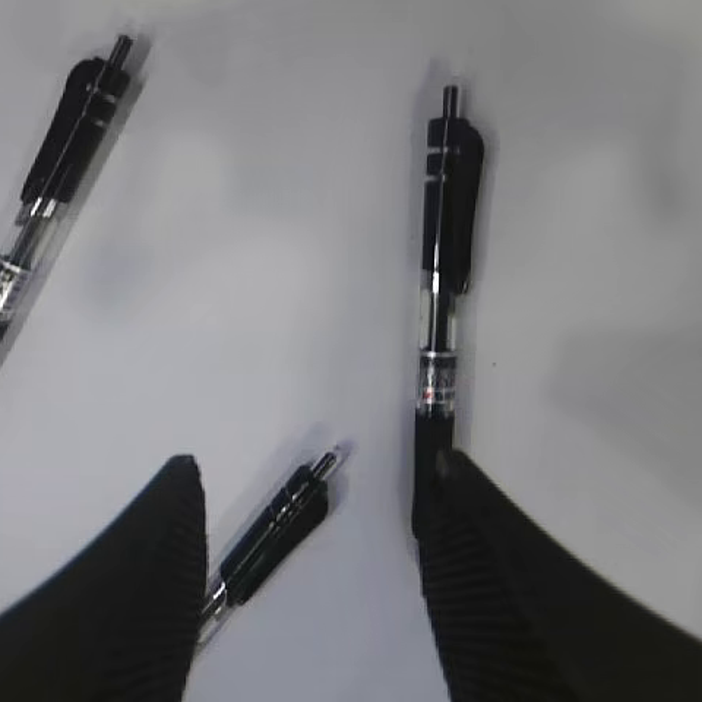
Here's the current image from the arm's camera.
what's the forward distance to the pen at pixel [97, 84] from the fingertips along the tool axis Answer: 0.120 metres
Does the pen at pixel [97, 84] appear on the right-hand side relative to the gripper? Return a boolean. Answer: false
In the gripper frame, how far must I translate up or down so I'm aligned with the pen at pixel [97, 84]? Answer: up 0.050 metres
